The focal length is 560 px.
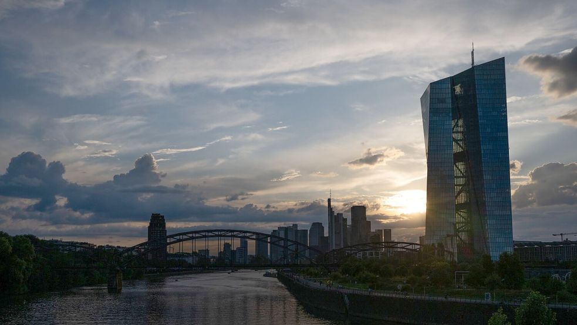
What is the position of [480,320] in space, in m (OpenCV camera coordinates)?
(21.23, 17.47, 62.34)

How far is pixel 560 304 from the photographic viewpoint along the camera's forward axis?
60.3 meters

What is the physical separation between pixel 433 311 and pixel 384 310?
1091 cm

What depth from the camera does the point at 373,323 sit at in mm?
77125

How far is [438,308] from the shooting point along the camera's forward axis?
69125 mm

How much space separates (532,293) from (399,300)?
3648 centimetres

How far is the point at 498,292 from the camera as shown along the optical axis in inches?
3056

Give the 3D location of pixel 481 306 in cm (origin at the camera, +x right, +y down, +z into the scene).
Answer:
(2162, 1615, 6328)

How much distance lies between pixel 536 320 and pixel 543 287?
39340mm

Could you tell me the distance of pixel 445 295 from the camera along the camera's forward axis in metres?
73.0

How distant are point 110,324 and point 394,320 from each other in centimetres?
3971

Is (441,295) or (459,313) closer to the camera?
(459,313)

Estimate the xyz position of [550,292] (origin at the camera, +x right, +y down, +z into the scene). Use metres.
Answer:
(33.17, 16.47, 71.25)

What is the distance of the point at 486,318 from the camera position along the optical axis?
61.7 m

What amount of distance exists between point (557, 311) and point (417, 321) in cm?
1918

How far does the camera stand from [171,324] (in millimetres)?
79062

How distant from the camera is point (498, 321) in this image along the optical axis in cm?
3669

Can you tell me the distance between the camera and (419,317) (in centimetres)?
7162

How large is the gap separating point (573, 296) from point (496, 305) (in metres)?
10.0
